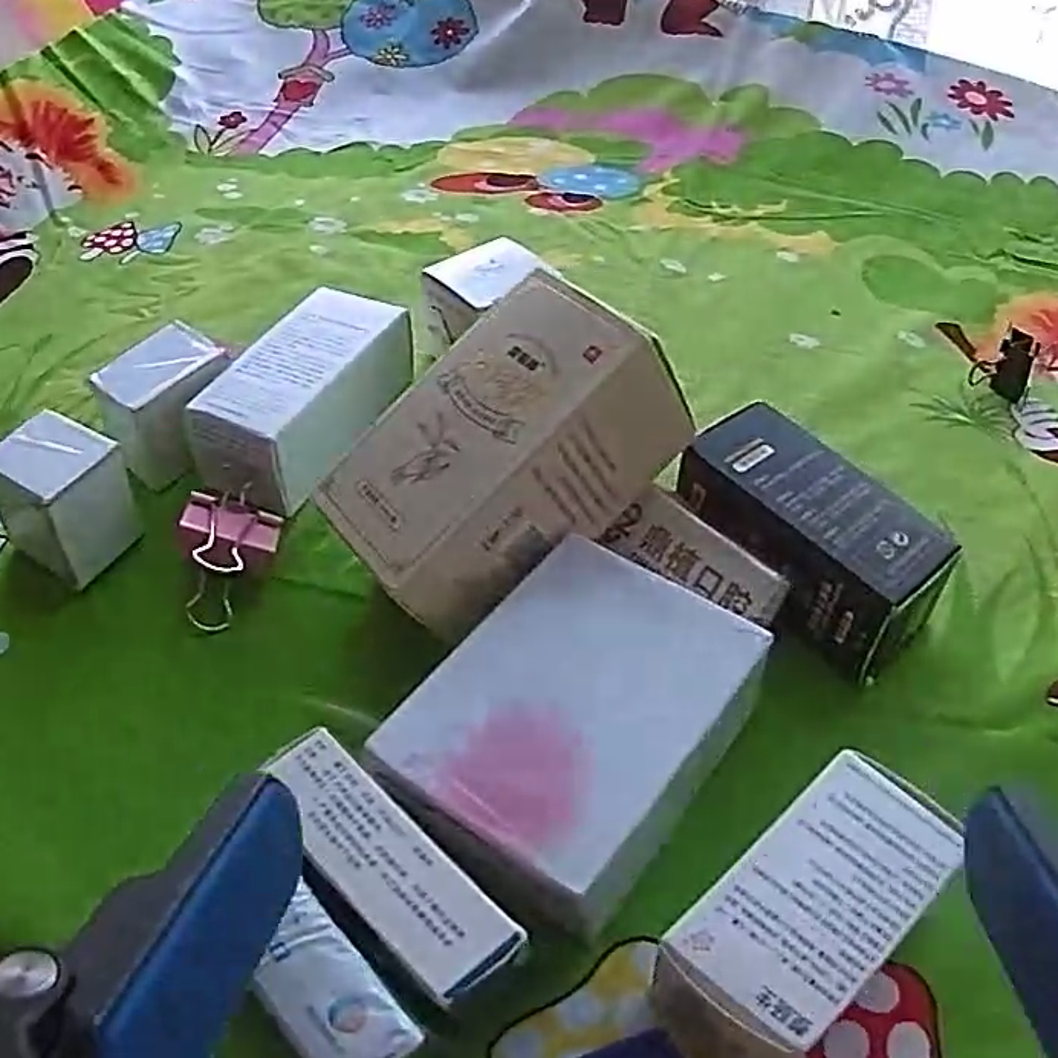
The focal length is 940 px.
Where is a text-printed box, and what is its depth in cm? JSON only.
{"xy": [818, 902], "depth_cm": 18.8}
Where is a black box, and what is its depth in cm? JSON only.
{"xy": [818, 534], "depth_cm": 26.4}
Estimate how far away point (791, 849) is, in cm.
19.7
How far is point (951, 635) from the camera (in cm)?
29.3
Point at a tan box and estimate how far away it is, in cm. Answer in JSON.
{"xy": [500, 444], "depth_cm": 24.3}
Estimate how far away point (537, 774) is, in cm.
21.3
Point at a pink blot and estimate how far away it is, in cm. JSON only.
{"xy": [517, 780], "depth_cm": 21.2}
